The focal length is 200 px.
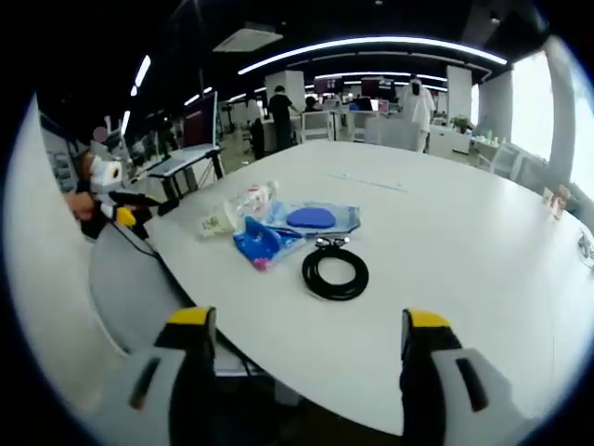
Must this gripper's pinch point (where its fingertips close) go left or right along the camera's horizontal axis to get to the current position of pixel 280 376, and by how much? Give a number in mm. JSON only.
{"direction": "left", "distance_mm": 41}

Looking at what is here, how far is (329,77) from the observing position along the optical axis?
2.889 metres

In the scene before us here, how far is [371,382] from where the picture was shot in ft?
0.536

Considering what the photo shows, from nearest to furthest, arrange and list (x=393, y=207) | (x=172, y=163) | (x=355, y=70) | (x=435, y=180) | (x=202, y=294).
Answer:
(x=202, y=294) < (x=393, y=207) < (x=435, y=180) < (x=172, y=163) < (x=355, y=70)

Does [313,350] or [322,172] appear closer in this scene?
[313,350]

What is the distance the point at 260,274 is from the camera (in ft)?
1.078

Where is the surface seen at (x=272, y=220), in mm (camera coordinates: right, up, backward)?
(-74, 12, -437)

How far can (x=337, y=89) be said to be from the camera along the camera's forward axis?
296.4 cm

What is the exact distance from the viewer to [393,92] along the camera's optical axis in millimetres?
2459

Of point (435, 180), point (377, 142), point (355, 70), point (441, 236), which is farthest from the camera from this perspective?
point (355, 70)

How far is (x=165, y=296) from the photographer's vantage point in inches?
11.51

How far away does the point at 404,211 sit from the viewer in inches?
17.64

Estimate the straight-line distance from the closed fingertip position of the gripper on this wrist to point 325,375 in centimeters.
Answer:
13.4

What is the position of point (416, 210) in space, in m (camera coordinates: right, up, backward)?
(0.289, 0.040, -0.447)

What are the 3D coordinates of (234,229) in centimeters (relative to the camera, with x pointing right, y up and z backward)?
(-16.5, -0.9, -43.5)

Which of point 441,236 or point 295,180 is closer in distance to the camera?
point 441,236

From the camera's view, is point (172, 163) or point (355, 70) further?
point (355, 70)

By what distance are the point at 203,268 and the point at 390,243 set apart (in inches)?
14.84

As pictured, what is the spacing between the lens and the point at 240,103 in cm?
477.8

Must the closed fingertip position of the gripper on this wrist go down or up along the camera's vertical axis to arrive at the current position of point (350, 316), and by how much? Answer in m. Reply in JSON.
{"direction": "down", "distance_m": 0.071}

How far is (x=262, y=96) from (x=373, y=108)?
3.892 metres

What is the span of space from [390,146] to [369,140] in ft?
0.552

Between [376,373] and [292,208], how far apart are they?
0.393m

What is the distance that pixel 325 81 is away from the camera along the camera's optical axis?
295.4cm

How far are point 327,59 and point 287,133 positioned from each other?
10.013ft

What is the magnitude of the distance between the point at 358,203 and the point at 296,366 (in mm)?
410

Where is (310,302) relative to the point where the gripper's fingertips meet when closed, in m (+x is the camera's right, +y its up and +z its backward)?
(-0.003, -0.059, -0.147)
